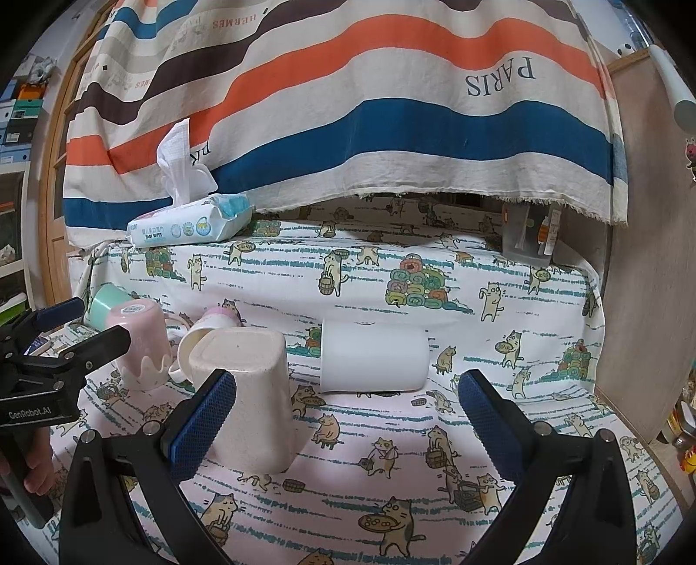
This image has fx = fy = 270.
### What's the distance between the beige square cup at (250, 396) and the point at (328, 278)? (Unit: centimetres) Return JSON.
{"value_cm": 18.6}

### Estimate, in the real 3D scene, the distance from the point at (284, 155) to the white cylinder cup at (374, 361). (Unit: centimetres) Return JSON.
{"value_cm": 30.0}

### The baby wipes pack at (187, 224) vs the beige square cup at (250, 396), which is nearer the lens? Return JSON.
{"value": "beige square cup"}

